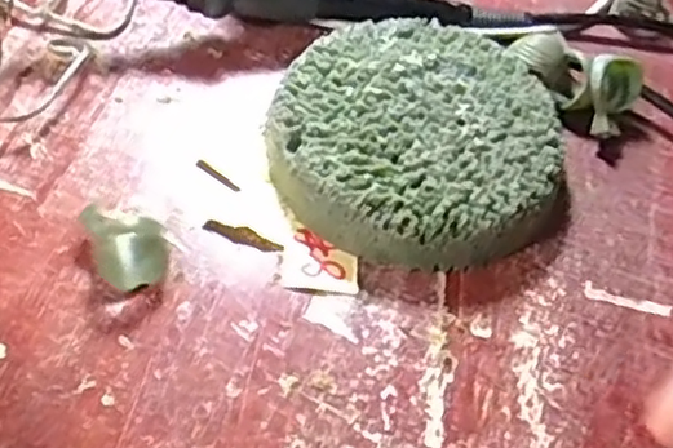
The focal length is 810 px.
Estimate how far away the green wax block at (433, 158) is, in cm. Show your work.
Endpoints: (264, 143), (564, 143)
True size ≈ 11.0 cm
Size in the image = 564 - 264 = 300 px
Distance = focal length · true size / size in the image = 810 · 11.0 / 300 = 29.7 cm
